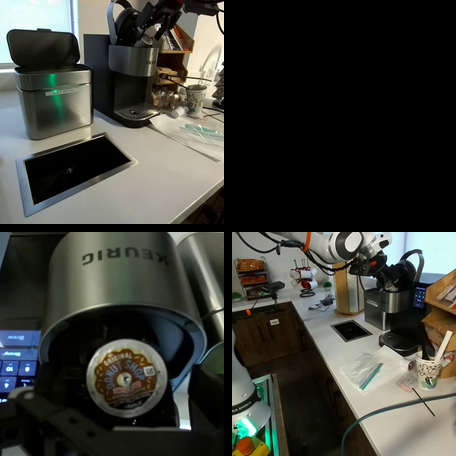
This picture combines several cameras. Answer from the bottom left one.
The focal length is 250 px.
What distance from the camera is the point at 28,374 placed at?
24.4cm

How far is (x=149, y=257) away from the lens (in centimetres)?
17.2

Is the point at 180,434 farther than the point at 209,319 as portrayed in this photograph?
No

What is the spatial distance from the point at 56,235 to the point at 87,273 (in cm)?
25.4

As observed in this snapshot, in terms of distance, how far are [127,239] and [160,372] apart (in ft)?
0.300

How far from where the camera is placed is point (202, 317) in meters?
0.362

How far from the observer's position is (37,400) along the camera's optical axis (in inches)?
4.25

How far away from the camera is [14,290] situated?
0.302 metres

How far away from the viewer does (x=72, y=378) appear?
0.719 ft

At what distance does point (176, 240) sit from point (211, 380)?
1.205 feet

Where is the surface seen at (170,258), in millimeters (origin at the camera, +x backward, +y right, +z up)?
(-185, 40, 59)

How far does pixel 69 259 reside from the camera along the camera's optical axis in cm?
18.1

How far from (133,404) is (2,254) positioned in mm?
329

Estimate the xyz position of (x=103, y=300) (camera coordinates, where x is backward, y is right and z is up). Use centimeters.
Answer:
(-14.6, -0.5, 2.5)

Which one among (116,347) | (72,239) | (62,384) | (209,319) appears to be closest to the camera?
(116,347)

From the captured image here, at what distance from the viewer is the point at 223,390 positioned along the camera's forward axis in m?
0.136

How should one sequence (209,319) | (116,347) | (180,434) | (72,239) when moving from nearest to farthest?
(180,434) < (116,347) < (72,239) < (209,319)

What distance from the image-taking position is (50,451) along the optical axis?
9.5cm

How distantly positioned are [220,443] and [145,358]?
8.0 centimetres

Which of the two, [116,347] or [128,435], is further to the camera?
[116,347]

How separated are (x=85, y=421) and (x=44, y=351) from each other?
9.9cm

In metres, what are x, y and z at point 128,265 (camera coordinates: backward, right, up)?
(-0.162, 0.009, 0.049)

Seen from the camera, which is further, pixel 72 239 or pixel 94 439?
pixel 72 239
